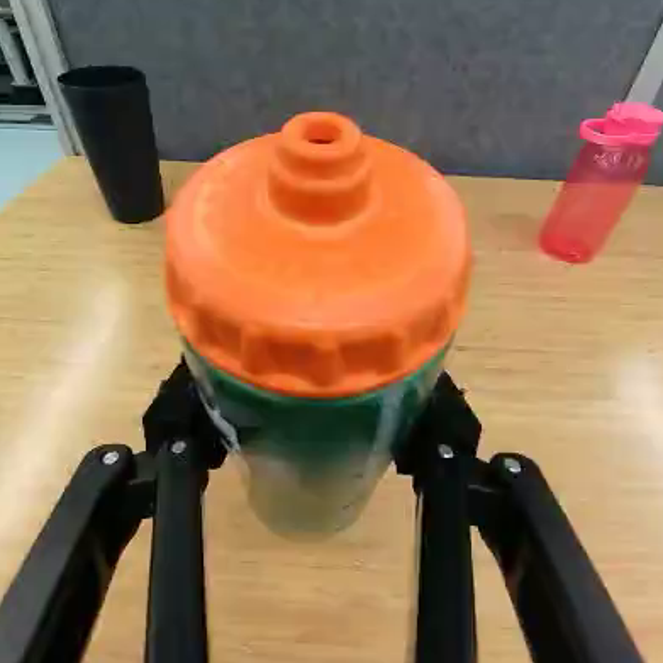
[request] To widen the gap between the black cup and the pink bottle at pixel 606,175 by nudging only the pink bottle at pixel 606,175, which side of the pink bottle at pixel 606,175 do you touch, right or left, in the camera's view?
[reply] left
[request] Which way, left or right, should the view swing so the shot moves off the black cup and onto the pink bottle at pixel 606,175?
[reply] right
